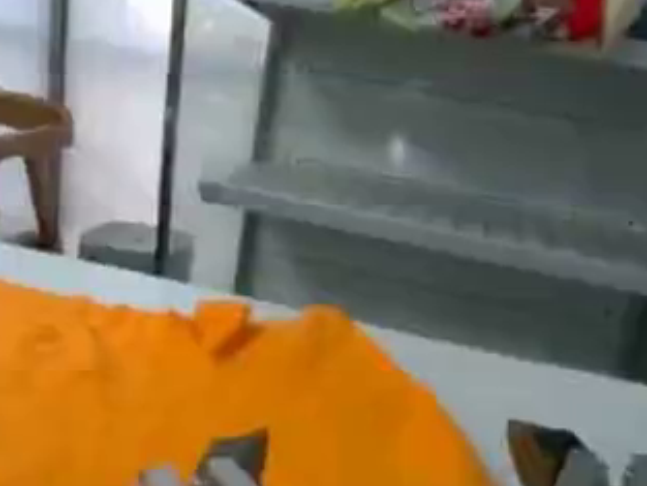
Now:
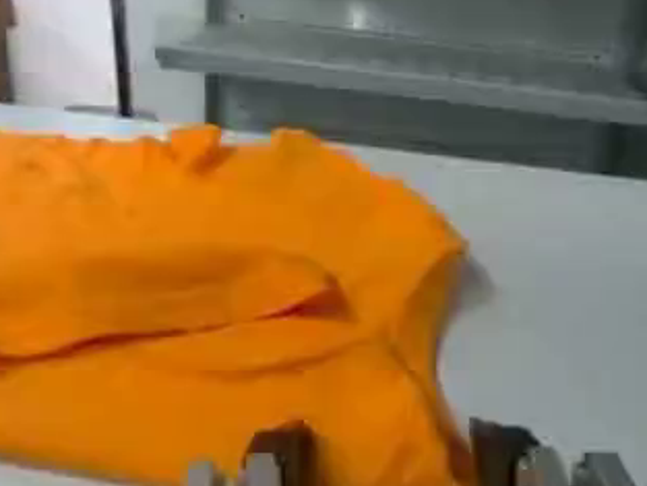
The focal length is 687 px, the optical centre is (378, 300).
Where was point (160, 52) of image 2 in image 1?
[203, 187]
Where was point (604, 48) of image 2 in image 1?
[638, 216]
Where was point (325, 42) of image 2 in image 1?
[365, 189]
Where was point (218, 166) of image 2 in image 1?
[241, 349]
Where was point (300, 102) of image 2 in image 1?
[335, 241]
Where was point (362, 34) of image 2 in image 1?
[402, 182]
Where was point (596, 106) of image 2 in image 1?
[632, 278]
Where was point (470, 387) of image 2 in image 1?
out of view
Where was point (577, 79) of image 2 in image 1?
[613, 248]
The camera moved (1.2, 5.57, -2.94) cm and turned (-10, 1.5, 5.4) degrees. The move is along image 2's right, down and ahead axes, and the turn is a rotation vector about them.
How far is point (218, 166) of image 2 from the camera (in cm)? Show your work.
Match in image 1: (241, 349)
Lens distortion: small
With the camera's turn undone = (241, 349) rotated by (10, -1.5, -5.4) degrees = (222, 243)
Shift in y = 243 − 166 = 77 px
Pixels from centre = 243 − 300 = -57 px
Depth = (focal length × move down − pixels from centre × move ahead) ÷ shift = (687 × 5.57 − (-57) × (-2.94)) ÷ 77 = (3826.59 − 167.58) ÷ 77 = 3659.01 ÷ 77 = 47.5 cm
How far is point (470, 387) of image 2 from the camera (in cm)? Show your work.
Match in image 1: out of view, so can't triangulate
Depth by eye ≈ 27.0 cm
